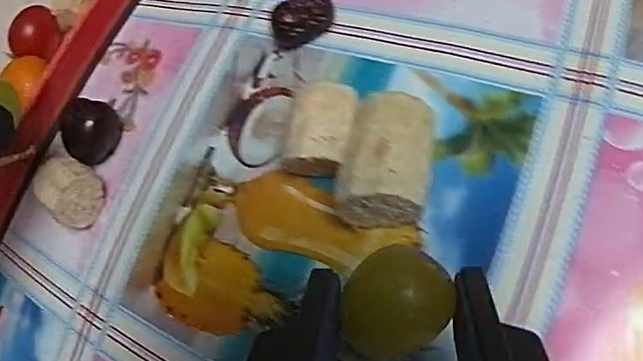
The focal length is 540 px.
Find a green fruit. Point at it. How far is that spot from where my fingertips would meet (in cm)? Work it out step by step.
Where the fingertips would meet: pixel (397, 300), depth ≈ 12.9 cm
Green fruit: pixel (400, 299), depth ≈ 10.7 cm
Ahead = object depth - fingertip depth = 10.7 - 12.9 = -2.2 cm
Right of the fingertips ≈ 0.1 cm
Down from the fingertips ≈ -0.7 cm
Distance = √(ahead² + right² + down²) = √((-2.2)² + 0.1² + (-0.7)²) = 2.3 cm
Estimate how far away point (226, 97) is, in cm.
20.7
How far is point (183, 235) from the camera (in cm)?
18.6
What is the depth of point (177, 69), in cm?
22.0
